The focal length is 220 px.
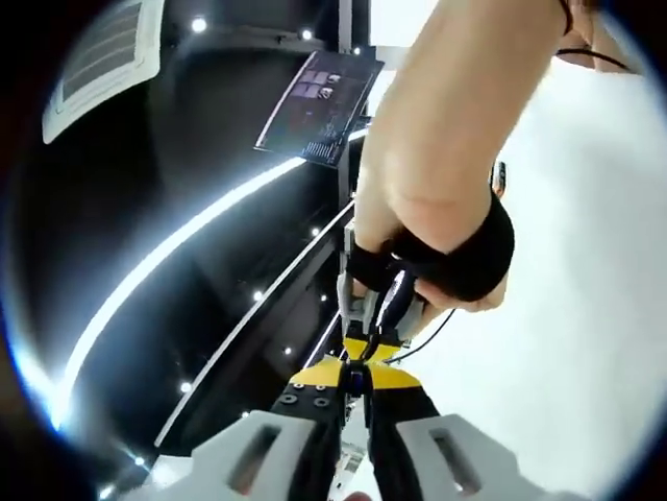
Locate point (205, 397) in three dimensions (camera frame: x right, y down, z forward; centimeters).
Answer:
(-215.1, 209.6, 223.9)

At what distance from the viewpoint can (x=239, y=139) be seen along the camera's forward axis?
6.540 ft

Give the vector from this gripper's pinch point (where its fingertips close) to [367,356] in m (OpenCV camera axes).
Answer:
(0.019, 0.044, 0.068)

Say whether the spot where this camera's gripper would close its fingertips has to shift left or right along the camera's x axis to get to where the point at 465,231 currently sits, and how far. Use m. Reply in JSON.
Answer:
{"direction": "right", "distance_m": 0.055}

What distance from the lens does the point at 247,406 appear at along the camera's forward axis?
319.4cm

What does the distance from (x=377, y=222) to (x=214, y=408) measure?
4.002 meters

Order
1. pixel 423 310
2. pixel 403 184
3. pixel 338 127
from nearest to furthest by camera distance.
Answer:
pixel 403 184, pixel 423 310, pixel 338 127

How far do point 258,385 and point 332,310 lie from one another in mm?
2985

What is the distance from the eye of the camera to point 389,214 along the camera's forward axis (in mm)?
104

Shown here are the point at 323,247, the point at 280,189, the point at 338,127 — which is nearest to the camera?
the point at 338,127

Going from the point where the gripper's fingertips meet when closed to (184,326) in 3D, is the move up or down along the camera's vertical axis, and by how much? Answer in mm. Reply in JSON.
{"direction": "down", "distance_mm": 762}

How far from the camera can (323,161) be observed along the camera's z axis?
2.400 ft

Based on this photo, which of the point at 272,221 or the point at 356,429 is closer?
the point at 356,429

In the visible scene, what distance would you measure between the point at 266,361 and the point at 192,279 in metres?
2.388

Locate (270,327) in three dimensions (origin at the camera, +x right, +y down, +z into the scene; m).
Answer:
(-1.387, 1.233, 3.527)

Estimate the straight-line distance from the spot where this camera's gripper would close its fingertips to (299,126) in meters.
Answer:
0.836

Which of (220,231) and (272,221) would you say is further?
(272,221)

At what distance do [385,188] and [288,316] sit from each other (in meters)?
4.245

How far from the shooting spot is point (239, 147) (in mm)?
2043

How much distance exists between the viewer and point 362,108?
2.374 ft

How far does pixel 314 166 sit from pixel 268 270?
186.2 centimetres

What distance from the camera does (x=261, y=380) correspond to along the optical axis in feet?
11.626

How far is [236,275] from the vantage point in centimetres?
259.5

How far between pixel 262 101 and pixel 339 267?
429.5cm

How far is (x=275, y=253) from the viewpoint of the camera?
323.0 cm

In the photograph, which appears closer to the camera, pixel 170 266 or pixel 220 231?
pixel 170 266

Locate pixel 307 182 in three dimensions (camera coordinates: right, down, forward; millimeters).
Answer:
(-687, -1220, 3425)
